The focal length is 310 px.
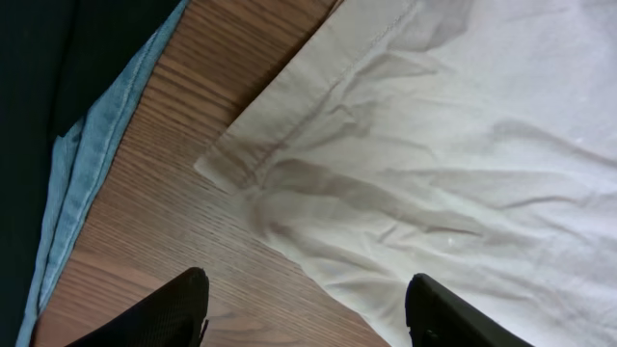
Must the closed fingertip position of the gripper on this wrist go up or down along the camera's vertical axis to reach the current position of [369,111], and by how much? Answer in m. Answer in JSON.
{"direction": "up", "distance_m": 0.072}

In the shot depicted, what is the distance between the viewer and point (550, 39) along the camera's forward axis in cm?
17.1

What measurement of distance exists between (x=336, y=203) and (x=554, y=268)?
16.7cm

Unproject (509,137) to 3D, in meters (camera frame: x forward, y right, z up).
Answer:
(0.192, 0.124, 0.023)

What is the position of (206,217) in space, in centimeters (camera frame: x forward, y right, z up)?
(22.3, -7.4, -3.0)

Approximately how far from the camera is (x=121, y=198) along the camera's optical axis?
0.22m

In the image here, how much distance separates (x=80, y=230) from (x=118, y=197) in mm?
46

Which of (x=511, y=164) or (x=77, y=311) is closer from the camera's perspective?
(x=511, y=164)

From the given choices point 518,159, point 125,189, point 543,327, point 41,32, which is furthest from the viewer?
point 543,327

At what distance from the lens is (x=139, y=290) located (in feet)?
0.82

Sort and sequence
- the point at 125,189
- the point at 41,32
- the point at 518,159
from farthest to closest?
the point at 125,189, the point at 518,159, the point at 41,32

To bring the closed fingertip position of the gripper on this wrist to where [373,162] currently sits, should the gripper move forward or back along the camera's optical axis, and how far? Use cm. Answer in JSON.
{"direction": "forward", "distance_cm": 10.7}

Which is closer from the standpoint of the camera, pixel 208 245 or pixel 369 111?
pixel 369 111

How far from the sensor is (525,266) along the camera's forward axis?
22.6 centimetres

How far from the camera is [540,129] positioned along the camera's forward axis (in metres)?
0.19

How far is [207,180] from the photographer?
21.3 cm

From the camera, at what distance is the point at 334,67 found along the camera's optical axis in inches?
7.17

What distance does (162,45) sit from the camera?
180 millimetres

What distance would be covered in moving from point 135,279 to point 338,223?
0.553 feet

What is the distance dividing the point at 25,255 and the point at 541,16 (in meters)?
0.37

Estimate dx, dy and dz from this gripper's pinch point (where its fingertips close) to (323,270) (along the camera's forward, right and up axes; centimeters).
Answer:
(14.0, 1.1, -3.8)

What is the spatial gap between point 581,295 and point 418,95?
202mm

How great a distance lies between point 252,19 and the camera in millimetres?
175

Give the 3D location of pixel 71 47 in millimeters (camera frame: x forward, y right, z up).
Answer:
(170, -131, 70)

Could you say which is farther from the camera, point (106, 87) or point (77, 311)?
point (77, 311)

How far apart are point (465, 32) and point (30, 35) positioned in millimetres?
236

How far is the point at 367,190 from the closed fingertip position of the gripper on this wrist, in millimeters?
123
